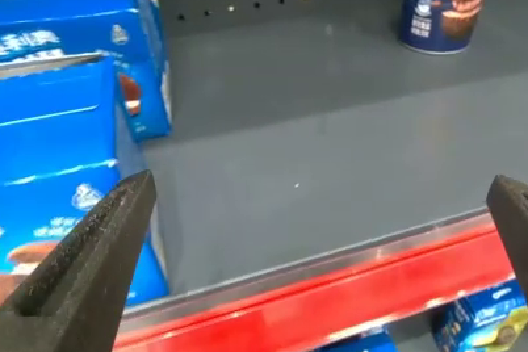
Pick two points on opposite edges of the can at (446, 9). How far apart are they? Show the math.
Actual size ~ 5.9 cm
Edge pixels: (403, 1), (478, 15)
Size in pixels = sqrt((478 - 403)**2 + (15 - 1)**2) = 76 px
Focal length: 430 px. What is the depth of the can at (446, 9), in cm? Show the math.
Distance from the camera = focal length * actual size / size in pixels = 430 * 5.9 / 76 = 33.4 cm
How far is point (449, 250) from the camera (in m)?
0.233
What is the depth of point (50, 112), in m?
0.164
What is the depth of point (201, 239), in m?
0.232
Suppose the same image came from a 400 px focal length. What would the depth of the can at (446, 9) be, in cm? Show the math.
Distance from the camera = focal length * actual size / size in pixels = 400 * 5.9 / 76 = 31.1 cm
